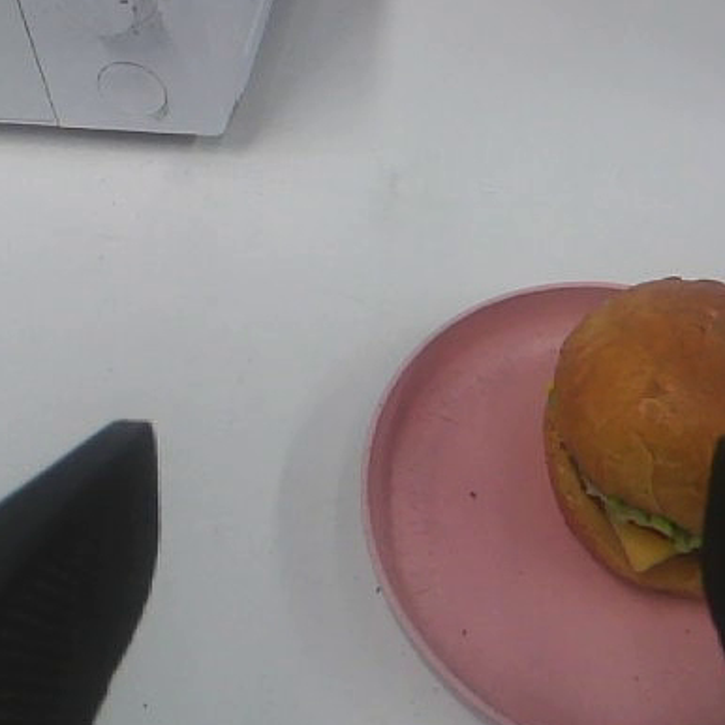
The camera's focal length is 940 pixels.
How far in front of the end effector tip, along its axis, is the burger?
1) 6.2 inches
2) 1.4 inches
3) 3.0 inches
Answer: 1)
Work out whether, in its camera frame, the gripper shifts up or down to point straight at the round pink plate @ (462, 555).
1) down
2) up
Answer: 1)
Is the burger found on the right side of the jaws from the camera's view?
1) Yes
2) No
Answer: 1)
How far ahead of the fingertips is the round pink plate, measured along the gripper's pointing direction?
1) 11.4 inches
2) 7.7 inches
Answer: 2)
